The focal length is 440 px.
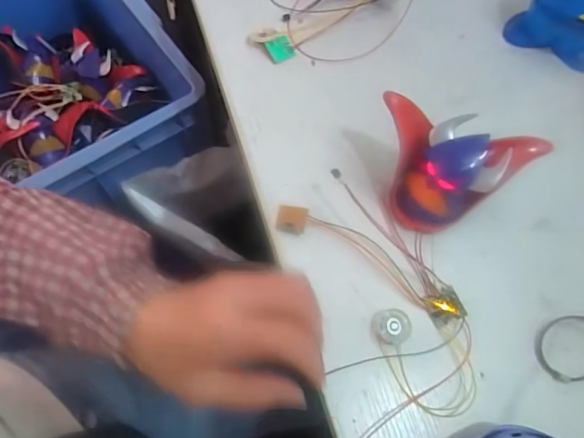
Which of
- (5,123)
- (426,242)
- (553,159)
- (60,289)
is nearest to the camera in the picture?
(60,289)

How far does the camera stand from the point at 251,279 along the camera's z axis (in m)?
0.27

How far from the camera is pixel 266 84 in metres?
0.42

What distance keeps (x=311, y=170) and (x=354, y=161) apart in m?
0.04

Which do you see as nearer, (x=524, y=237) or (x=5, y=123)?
(x=524, y=237)

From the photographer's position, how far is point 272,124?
0.40 m

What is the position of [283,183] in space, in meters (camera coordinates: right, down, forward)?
(-0.008, -0.031, 0.378)

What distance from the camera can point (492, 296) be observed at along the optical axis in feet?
1.14

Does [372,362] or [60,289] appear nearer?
[60,289]

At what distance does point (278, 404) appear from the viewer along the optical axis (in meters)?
0.25

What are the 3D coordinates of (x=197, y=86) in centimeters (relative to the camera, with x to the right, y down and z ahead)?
(-10.9, -15.4, 50.7)

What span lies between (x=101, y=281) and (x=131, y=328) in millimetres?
38

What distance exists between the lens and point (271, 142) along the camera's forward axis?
0.40 metres

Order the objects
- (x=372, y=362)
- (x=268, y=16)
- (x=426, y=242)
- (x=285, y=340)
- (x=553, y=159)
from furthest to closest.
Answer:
(x=268, y=16)
(x=553, y=159)
(x=426, y=242)
(x=372, y=362)
(x=285, y=340)

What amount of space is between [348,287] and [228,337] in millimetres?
140

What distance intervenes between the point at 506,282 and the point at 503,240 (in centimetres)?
3.5

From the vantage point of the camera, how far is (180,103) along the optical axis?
49.5cm

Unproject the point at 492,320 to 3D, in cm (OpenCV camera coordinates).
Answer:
(15.6, 7.9, 34.1)

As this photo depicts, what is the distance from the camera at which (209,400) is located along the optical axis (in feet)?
0.82

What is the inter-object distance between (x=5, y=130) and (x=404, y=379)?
57.4cm

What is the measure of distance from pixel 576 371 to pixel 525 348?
3.9 cm

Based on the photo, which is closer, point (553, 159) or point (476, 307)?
point (476, 307)

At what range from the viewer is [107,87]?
63.6cm
